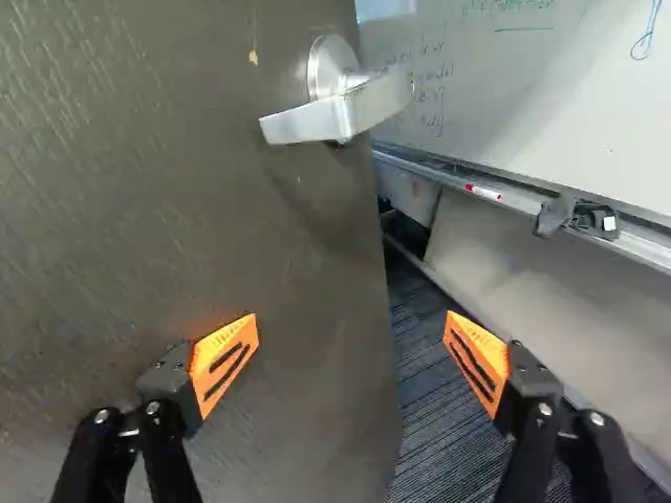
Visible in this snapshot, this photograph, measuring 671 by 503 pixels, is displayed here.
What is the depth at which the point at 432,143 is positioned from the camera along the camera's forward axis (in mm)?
933

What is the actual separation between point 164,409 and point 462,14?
3.185ft

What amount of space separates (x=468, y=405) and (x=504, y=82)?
1.00m

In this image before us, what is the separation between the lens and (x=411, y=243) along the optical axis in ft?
5.72

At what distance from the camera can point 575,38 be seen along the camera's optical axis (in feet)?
1.49

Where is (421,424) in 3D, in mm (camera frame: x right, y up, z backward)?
(269, -570, -868)

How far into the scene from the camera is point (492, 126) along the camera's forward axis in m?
0.69

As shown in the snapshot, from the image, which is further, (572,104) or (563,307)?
(563,307)

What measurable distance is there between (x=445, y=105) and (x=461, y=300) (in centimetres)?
80.7

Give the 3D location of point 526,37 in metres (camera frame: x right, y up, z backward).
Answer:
(0.398, 0.493, -0.529)

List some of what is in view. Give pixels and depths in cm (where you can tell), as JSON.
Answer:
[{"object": "silver lever handle", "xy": [346, 110]}, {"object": "whiteboard", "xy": [524, 95], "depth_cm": 57.8}, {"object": "dark carpet", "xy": [435, 420], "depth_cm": 87.1}]

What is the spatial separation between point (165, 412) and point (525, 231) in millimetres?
1033

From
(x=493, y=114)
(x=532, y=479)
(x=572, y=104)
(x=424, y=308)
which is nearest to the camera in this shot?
(x=532, y=479)

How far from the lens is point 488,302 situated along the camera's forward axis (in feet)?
3.62

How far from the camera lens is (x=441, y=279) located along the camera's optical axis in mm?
1305

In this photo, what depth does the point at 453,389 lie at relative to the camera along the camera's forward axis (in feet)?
3.08

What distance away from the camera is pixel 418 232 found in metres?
1.78

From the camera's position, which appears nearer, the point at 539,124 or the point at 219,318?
the point at 219,318
